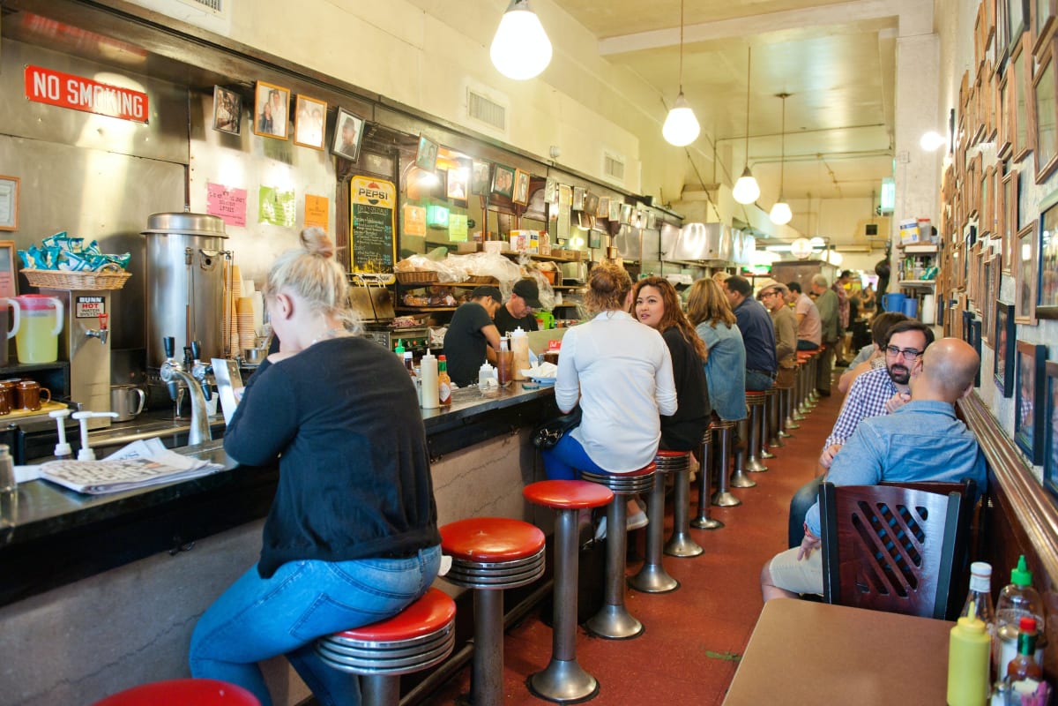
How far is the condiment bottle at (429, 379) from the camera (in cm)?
315.6
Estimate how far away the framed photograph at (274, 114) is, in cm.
447.3
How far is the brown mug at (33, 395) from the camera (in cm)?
304.9
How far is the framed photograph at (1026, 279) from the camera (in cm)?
194.7
